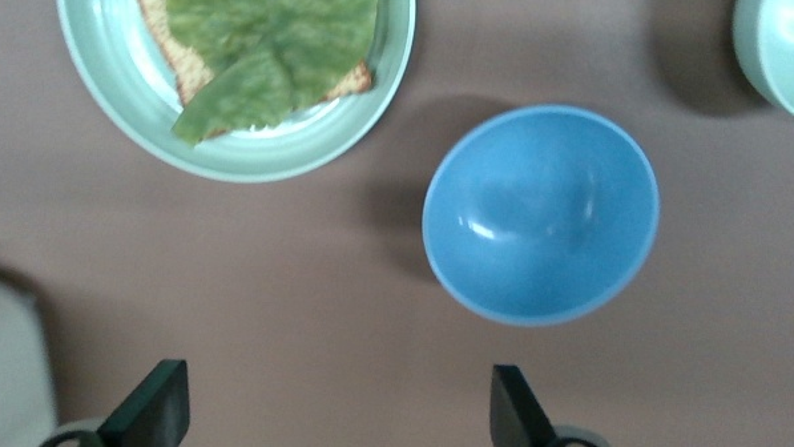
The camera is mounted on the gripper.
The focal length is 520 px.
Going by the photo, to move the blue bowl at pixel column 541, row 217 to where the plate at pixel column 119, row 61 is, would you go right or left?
left
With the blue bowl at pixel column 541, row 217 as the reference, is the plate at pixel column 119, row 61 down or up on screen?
up
